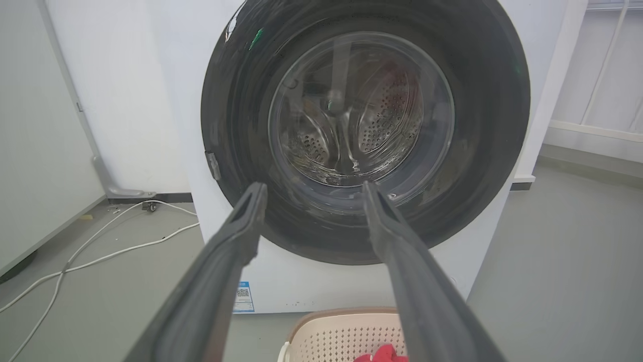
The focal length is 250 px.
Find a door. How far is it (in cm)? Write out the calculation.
Location: (482, 126)
Endpoints: (202, 132), (525, 132)
Apparent size = 525 - 202 = 323 px
Actual size ≈ 49.4 cm
Depth = focal length × actual size / apparent size = 250 × 49.4 / 323 = 38.2 cm
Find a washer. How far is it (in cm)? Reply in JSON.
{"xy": [301, 286], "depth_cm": 57.1}
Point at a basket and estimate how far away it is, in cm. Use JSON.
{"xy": [341, 334], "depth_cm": 50.4}
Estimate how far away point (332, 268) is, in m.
0.547
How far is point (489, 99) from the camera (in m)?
0.357
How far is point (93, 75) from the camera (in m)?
0.893
